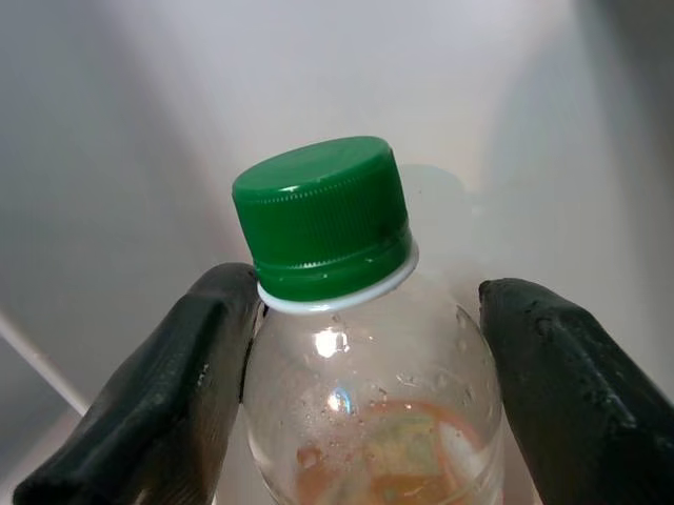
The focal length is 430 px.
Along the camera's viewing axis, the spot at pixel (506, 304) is 8.3 centimetres out.
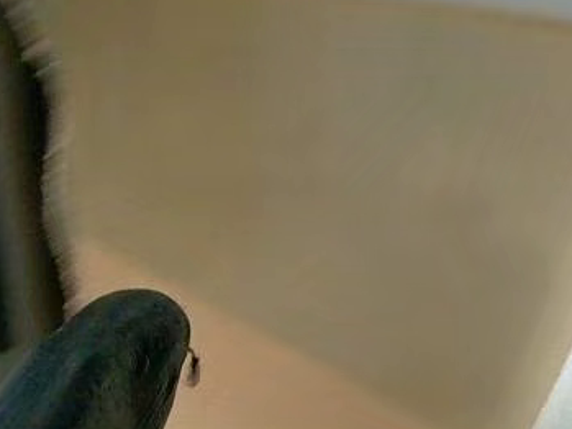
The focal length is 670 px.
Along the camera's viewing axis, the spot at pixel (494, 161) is 53.4 centimetres out.
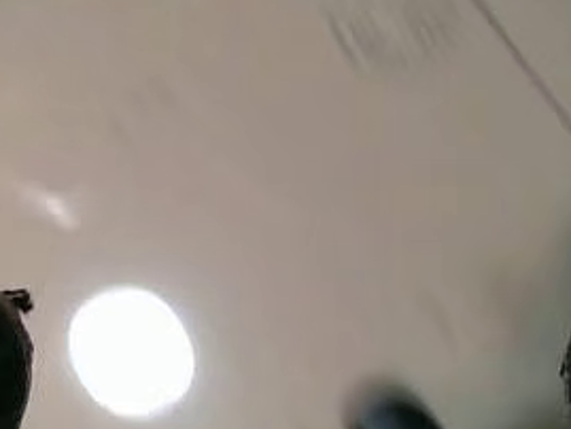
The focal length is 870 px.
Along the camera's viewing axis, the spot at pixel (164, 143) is 69.9 centimetres out.
